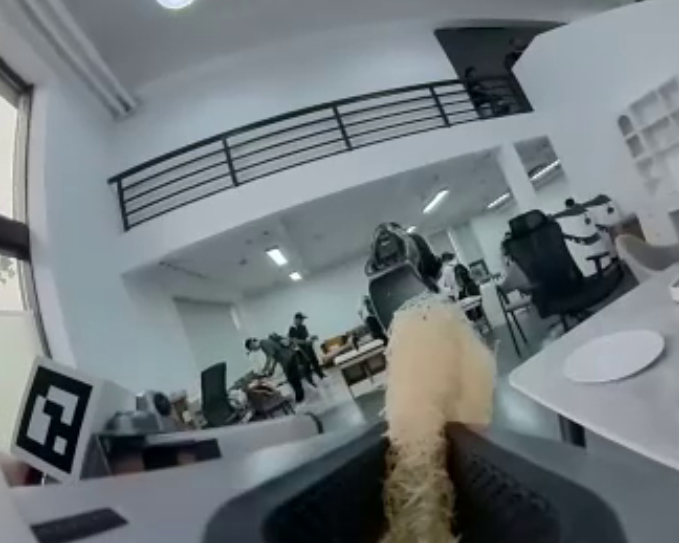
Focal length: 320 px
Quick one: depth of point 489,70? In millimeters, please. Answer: approx. 4276 millimeters
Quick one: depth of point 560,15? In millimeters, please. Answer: approx. 4257 millimeters
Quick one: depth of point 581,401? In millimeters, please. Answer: approx. 314 millimeters
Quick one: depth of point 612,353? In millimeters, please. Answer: approx. 357 millimeters
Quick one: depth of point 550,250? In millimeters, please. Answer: approx. 2076 millimeters
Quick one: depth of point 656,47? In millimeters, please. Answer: approx. 1736 millimeters
